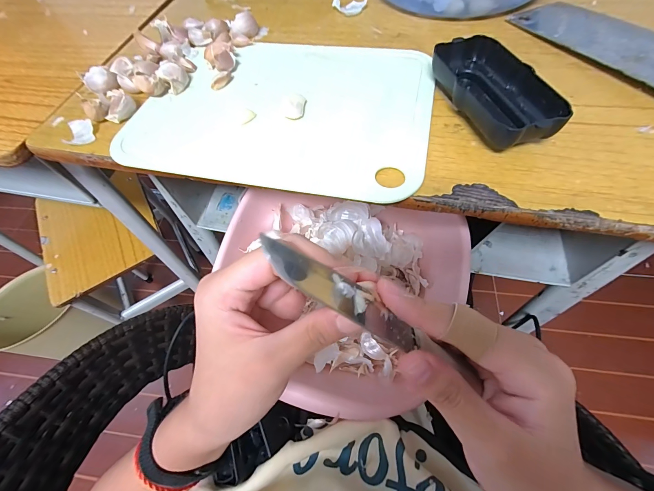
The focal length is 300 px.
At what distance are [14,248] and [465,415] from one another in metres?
1.21

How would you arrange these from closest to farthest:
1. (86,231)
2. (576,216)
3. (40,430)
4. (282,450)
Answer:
(576,216) < (282,450) < (40,430) < (86,231)

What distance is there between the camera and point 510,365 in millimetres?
120

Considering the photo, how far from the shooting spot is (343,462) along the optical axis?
22.9cm

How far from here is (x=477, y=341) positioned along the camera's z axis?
0.397 feet

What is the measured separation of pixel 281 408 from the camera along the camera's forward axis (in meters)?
0.25

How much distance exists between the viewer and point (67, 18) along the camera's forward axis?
381mm

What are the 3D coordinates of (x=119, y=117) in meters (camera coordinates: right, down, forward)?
(-0.182, -0.112, 0.259)

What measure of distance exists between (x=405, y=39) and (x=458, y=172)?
185mm

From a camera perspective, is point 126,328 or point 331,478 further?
point 126,328

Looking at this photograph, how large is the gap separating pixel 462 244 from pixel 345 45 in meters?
0.23

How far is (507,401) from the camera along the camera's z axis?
128 millimetres

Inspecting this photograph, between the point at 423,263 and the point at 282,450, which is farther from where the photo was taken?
the point at 423,263

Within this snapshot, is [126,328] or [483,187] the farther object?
[126,328]

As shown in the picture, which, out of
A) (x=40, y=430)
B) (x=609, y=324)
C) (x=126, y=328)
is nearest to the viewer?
(x=40, y=430)

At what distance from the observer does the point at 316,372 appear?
25.9cm

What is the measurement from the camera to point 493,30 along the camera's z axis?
29.7cm

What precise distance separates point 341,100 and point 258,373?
0.22 meters

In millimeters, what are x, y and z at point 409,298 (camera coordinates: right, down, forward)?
(36, 23, 131)

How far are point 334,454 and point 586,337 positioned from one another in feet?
3.49

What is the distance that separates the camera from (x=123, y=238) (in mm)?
601

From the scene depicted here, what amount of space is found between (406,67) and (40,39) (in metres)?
0.44

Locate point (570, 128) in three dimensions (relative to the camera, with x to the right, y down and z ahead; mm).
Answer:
(178, -85, 217)
